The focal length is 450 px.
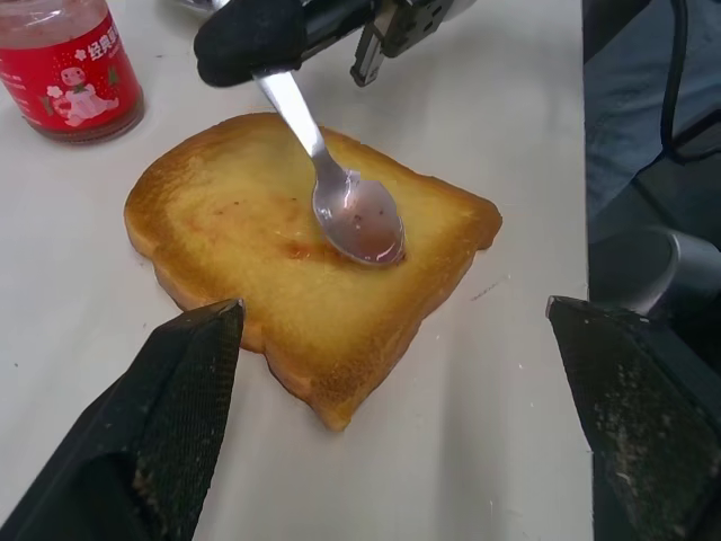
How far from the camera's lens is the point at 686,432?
0.199ft

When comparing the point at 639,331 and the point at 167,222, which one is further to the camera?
the point at 167,222

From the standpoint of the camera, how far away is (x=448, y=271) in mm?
171

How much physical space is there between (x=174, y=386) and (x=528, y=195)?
0.199 metres

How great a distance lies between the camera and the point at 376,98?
262mm

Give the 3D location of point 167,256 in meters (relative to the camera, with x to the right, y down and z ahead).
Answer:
(-0.073, -0.007, 0.167)

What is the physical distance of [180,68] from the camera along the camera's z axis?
0.275 metres

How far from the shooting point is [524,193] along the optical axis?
0.727 ft

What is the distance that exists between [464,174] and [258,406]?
0.495 ft

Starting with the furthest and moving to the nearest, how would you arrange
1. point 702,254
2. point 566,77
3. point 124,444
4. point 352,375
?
1. point 702,254
2. point 566,77
3. point 352,375
4. point 124,444

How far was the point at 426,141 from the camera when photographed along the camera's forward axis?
9.47 inches

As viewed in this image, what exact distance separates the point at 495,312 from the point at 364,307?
2.34 inches

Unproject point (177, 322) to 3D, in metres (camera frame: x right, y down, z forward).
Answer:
(-0.034, 0.009, 0.082)

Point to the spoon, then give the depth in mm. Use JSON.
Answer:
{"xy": [337, 187], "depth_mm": 160}

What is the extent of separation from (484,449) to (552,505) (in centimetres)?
2.6

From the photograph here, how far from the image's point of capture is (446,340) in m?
0.172

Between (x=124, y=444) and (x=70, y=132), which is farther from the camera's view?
(x=70, y=132)

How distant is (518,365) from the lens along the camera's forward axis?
6.54 inches
